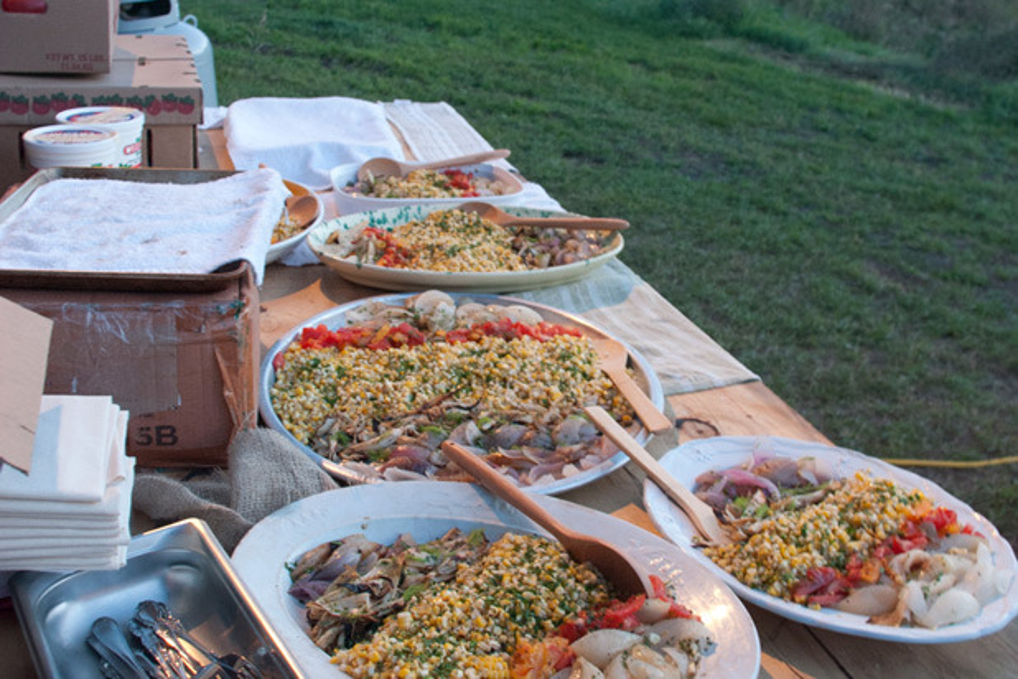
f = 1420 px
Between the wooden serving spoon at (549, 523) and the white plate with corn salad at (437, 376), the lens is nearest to the wooden serving spoon.
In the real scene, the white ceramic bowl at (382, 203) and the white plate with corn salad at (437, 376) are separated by 2 ft, point to point.
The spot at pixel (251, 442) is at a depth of 5 ft.
